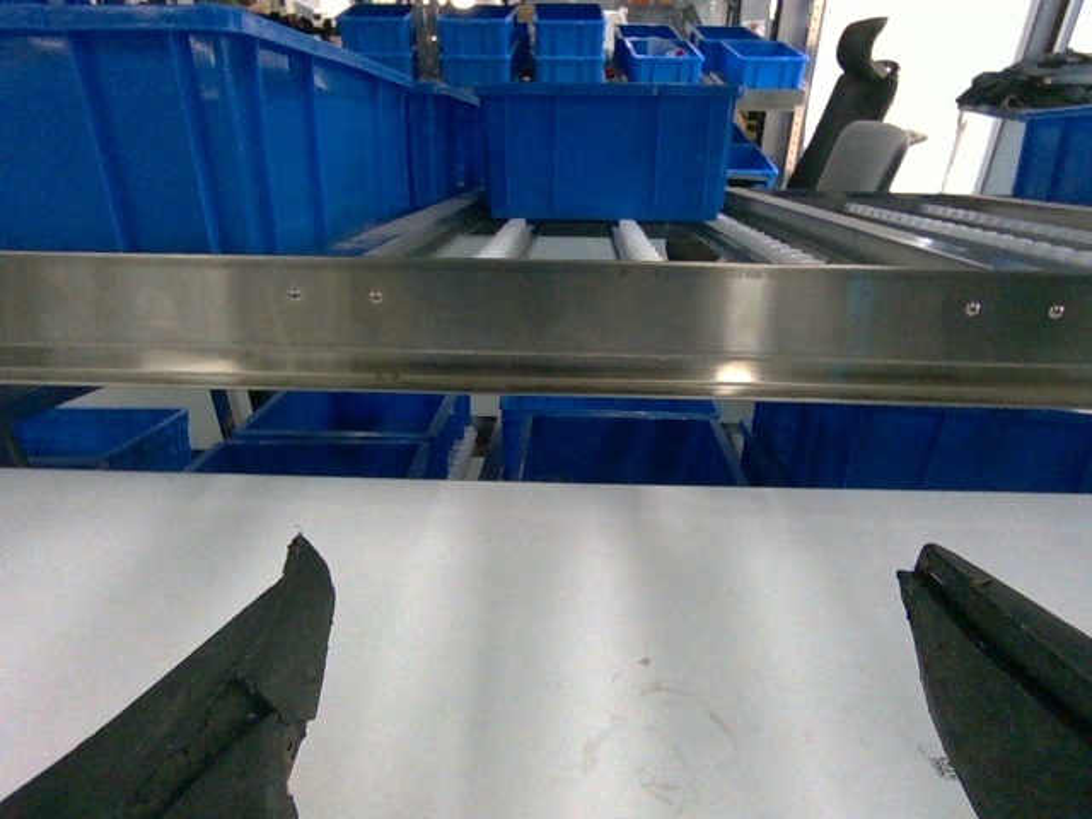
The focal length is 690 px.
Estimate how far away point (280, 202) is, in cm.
51.4
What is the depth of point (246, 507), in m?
0.53
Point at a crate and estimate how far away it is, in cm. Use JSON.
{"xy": [661, 174], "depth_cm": 90.8}
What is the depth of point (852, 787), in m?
0.34
